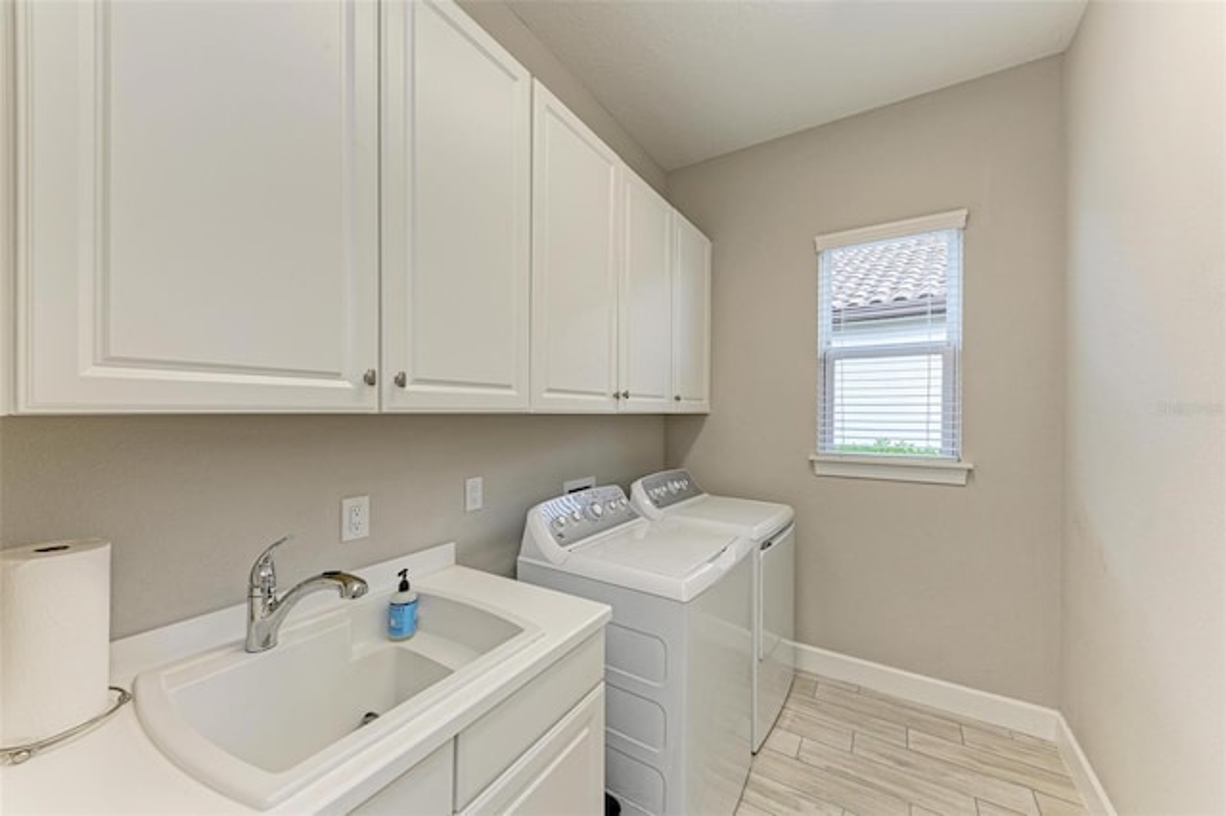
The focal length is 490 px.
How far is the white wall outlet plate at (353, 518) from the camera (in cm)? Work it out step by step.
Edges: (354, 496), (354, 540)
True size ~ 11.8 cm
Size in pixels = 540 - 496 = 44 px
Distance = focal length * true size / size in pixels = 490 * 11.8 / 44 = 131.4 cm
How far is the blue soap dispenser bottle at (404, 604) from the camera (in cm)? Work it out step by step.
Edges: (404, 568), (401, 640)
True size ~ 18.9 cm
Size in pixels = sqrt((404 - 401)**2 + (640 - 568)**2) = 72 px
Distance = focal length * true size / size in pixels = 490 * 18.9 / 72 = 128.6 cm
